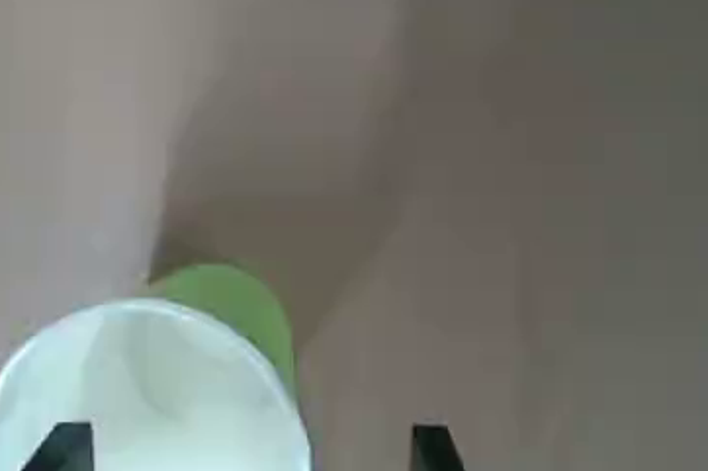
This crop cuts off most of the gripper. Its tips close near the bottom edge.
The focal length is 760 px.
gripper advance needed to reach the yellow-green cup near <153, 458>: 6 centimetres.
lateral move to align with the yellow-green cup near <153, 458>: Left by 3 centimetres.
Own-frame vertical gripper shift toward the yellow-green cup near <153, 458>: Down.
